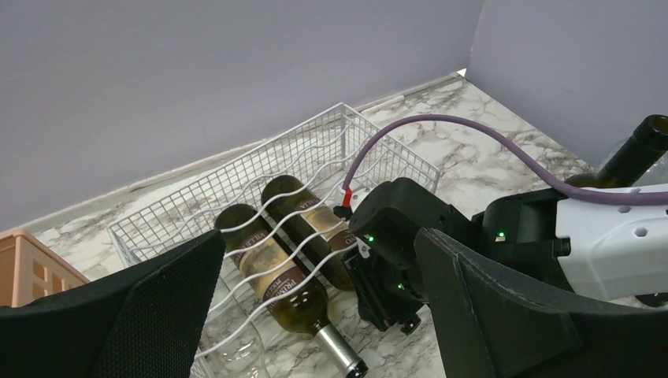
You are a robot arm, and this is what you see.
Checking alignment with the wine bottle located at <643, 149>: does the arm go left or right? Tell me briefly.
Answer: Horizontally, the wine bottle located at <643, 149> is offset from the gripper to the right.
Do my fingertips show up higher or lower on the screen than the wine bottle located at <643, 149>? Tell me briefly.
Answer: The fingertips are lower in the photo.
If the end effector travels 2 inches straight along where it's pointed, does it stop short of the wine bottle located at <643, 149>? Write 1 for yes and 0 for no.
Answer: 1
